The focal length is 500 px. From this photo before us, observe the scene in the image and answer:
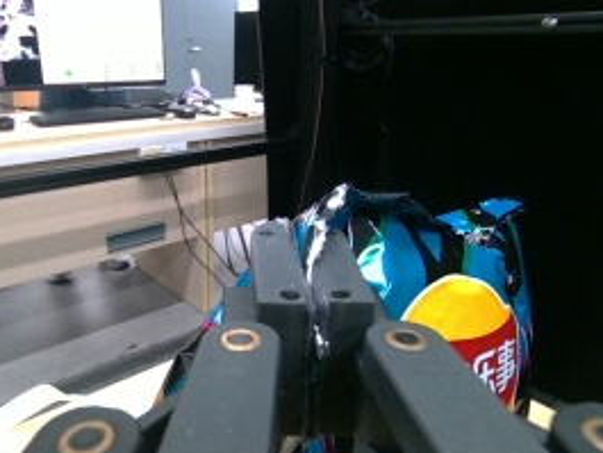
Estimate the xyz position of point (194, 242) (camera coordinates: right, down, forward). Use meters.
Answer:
(-0.401, 0.059, 1.807)

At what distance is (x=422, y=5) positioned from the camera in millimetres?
1438

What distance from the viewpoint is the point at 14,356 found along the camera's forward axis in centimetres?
157.0

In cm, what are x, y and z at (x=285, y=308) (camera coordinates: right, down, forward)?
(-0.3, 1.4, 8.3)

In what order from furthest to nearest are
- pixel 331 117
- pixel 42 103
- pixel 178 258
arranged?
pixel 178 258 → pixel 42 103 → pixel 331 117

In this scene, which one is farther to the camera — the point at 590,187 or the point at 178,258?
the point at 178,258

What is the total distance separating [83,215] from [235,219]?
2.006 feet

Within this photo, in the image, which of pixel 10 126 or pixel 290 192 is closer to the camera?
pixel 10 126

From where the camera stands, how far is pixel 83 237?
4.804 feet

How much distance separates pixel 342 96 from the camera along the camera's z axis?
1.580m

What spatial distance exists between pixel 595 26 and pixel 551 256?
0.549m

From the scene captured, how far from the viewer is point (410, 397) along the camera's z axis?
0.204ft

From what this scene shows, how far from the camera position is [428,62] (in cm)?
146.6

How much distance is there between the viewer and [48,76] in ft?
5.368

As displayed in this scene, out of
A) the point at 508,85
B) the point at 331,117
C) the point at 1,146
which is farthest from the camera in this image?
the point at 331,117

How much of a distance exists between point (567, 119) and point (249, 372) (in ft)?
4.437

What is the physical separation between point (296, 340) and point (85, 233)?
153.5 cm

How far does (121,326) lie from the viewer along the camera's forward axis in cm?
178.6

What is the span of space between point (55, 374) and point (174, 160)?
2.733 ft

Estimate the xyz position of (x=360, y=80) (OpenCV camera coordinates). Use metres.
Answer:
(0.180, -0.459, 1.596)

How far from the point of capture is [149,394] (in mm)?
544

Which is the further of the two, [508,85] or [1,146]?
[508,85]

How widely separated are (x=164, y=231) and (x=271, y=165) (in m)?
0.443
